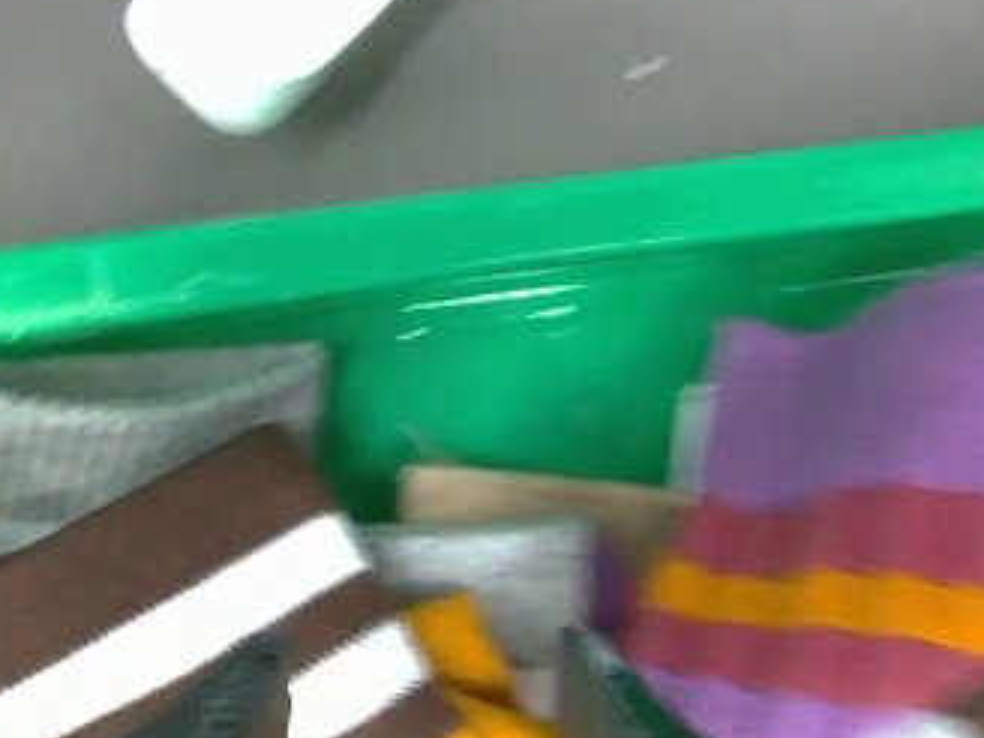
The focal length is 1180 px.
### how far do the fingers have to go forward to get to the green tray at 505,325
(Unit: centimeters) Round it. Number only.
8

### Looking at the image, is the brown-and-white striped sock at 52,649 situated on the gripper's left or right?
left

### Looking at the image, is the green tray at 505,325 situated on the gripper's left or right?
right

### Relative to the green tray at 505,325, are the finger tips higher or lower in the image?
Lower.

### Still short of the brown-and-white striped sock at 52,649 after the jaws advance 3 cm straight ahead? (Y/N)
N.

